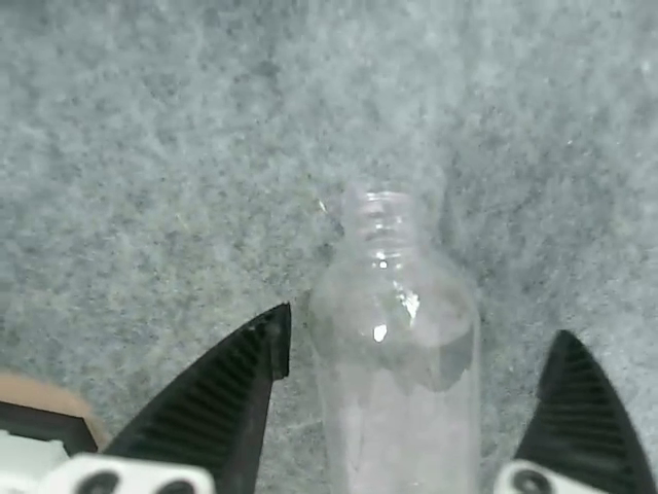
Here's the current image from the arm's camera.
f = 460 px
Q1. What's the depth of the point at <250, 372> in this frame?
[A] 18 cm
[B] 10 cm
A1. B

Q2. camera to the point at <306, 20> distance pls
[A] 6 cm
[B] 11 cm
A2. B

Q3. Which is farther from the spot the photo was taken from, the point at <637, 104> or the point at <275, 436>?
[A] the point at <275, 436>
[B] the point at <637, 104>
A3. A

Q4. Let me know how far beyond the point at <170, 54> the point at <636, 237> sits along the viewing direction.
[A] 2 cm
[B] 3 cm
A4. B

